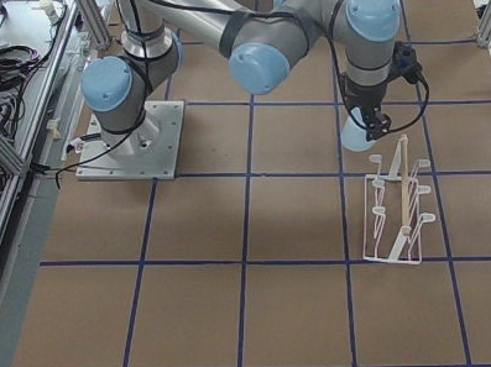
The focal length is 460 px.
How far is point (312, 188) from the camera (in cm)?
116.0
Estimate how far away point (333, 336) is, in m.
0.980
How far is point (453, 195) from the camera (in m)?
1.148
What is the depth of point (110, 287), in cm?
103.6
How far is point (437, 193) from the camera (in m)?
1.149
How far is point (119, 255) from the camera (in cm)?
107.3
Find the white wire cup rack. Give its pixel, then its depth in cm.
(392, 218), 111.6 cm
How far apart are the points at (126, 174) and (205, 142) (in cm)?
22.1
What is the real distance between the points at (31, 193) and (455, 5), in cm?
191.9
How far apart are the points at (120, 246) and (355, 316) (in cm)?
57.2
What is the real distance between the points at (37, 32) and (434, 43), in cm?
208.3
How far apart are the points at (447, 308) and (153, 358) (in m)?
0.640
